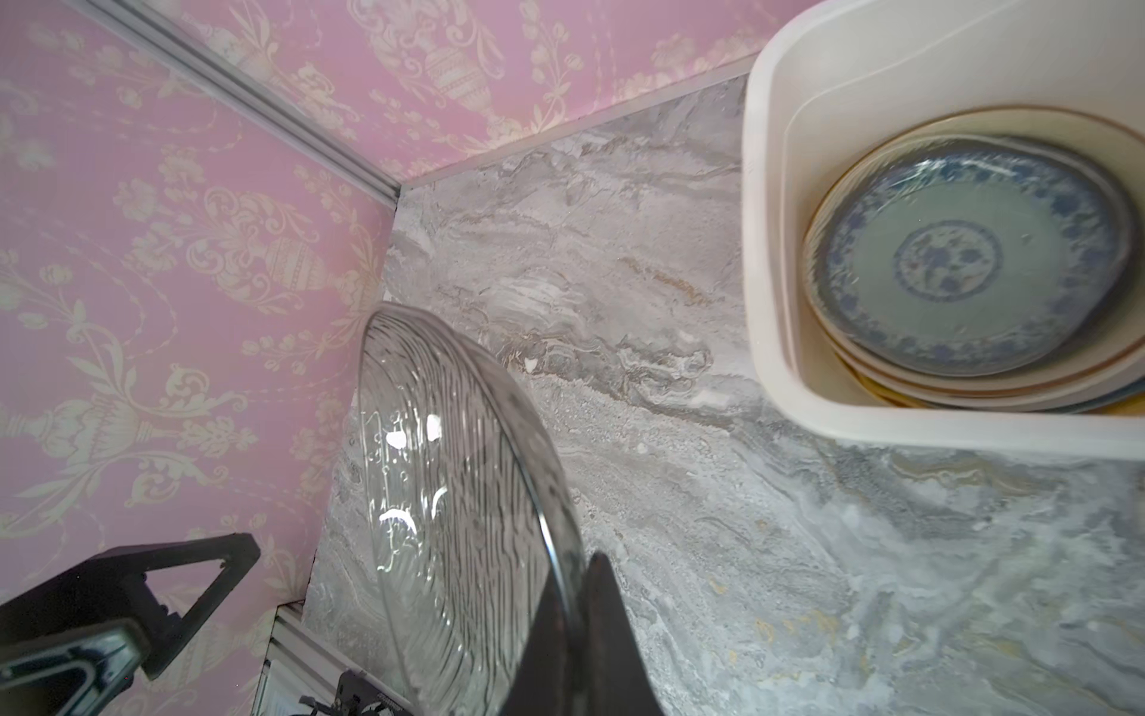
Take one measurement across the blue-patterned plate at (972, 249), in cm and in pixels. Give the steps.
True span ≈ 15.1 cm
Edge pixels: (963, 376), (977, 137)
Span in pixels = sqrt((977 - 963)^2 + (376 - 137)^2) = 239 px
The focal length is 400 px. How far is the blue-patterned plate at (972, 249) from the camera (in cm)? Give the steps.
Depth = focal length * true span / span in pixels = 400 * 15.1 / 239 = 25.3 cm
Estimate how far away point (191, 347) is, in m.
0.576
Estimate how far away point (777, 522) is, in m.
0.334
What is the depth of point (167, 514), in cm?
55.4
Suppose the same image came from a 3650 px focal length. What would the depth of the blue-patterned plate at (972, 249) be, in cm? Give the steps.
Depth = focal length * true span / span in pixels = 3650 * 15.1 / 239 = 230.6 cm
